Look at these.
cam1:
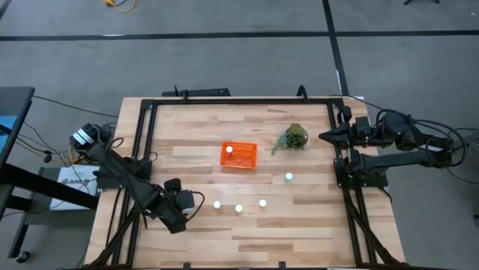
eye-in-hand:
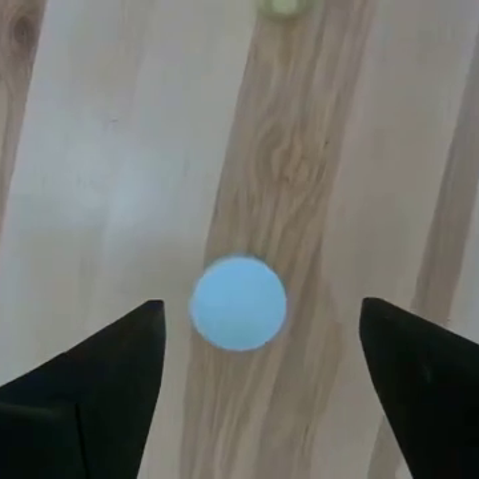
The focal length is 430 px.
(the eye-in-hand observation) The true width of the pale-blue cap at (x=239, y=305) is 3cm.
